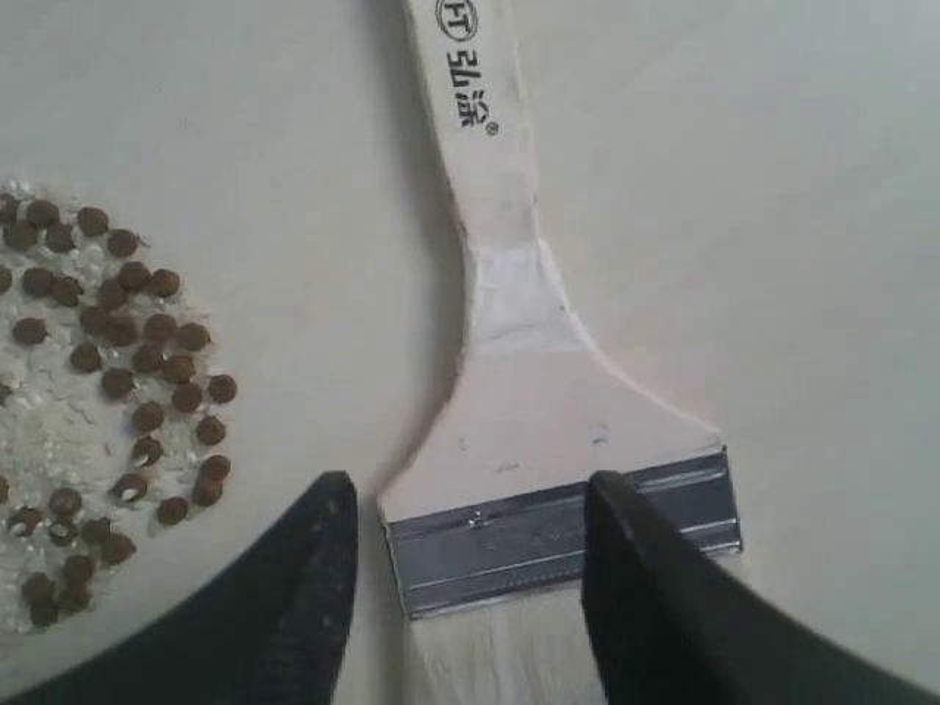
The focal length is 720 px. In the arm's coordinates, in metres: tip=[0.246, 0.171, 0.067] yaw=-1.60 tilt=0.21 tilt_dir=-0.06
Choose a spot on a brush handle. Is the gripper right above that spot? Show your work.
Brush handle: at (461, 37)
Spot straight below the gripper: (467, 412)
Gap right in the picture ≈ -0.004 m
Gap up in the picture ≈ 0.095 m
Picture right, in the arm's axes = (cos(yaw), sin(yaw)) = (cos(-1.60), sin(-1.60)) = (-0.029, -1.000)
Picture up, in the arm's axes = (-sin(yaw), cos(yaw)) = (1.000, -0.029)
Move = gap right × picture right + gap up × picture up = -0.004 × (-0.029, -1.000) + 0.095 × (1.000, -0.029) = (0.095, 0.001) m
New position = tip + move = (0.246, 0.171) + (0.095, 0.001) = (0.341, 0.172) m
Length of the move = √(0.095² + 0.001²) = 0.095 m
Lined up (within 0.02 m)? 0.095 ≥ 0.02, so no
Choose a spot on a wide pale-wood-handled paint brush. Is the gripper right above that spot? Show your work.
Wide pale-wood-handled paint brush: at (481, 513)
Spot straight below the gripper: (467, 412)
Gap right in the picture ≈ 0.004 m
Gap up in the picture ≈ -0.027 m
Picture right, in the arm's axes = (cos(yaw), sin(yaw)) = (cos(-1.60), sin(-1.60)) = (-0.029, -1.000)
Picture up, in the arm's axes = (-sin(yaw), cos(yaw)) = (1.000, -0.029)
Move = gap right × picture right + gap up × picture up = 0.004 × (-0.029, -1.000) + (-0.027) × (1.000, -0.029) = (-0.027, -0.003) m
New position = tip + move = (0.246, 0.171) + (-0.027, -0.003) = (0.219, 0.168) m
Length of the move = √((-0.027)² + (-0.003)²) = 0.027 m
Lined up (within 0.02 m)? 0.027 ≥ 0.02, so no
